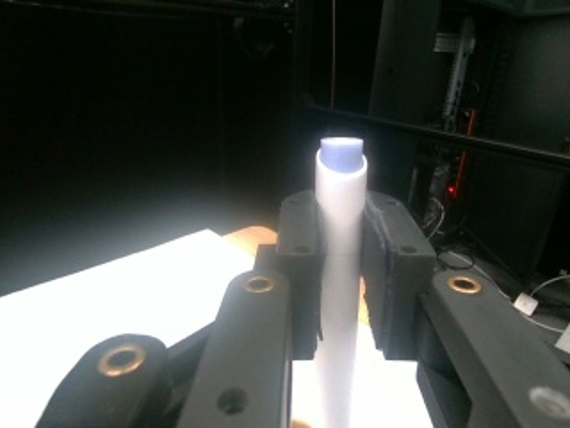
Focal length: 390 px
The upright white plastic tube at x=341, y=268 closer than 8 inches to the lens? yes
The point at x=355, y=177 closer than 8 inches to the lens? yes
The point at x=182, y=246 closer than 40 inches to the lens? yes
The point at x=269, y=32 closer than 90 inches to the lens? yes
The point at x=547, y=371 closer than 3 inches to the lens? yes
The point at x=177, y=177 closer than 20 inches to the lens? no
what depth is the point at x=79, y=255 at 46.0 inches
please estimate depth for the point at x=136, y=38 43.4 inches
